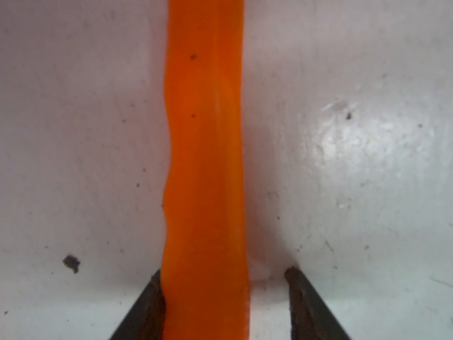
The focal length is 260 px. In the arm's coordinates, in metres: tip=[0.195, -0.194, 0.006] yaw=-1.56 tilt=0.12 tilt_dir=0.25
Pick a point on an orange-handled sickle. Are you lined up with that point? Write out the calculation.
Orange-handled sickle: pixel (205, 284)
Spot straight below the gripper: (225, 284)
Error right in the image ≈ -0.005 m
Error up in the image ≈ 0.017 m
Image right, in the arm's axes = (cos(yaw), sin(yaw)) = (cos(-1.56), sin(-1.56)) = (0.011, -1.000)
Image up, in the arm's axes = (-sin(yaw), cos(yaw)) = (1.000, 0.011)
Move = error right × image right + error up × image up = -0.005 × (0.011, -1.000) + 0.017 × (1.000, 0.011) = (0.017, 0.005) m
New position = tip + move = (0.195, -0.194) + (0.017, 0.005) = (0.212, -0.189) m
Distance to move = √(0.017² + 0.005²) = 0.018 m
Lined up (within 0.02 m)? 0.018 < 0.02, so yes
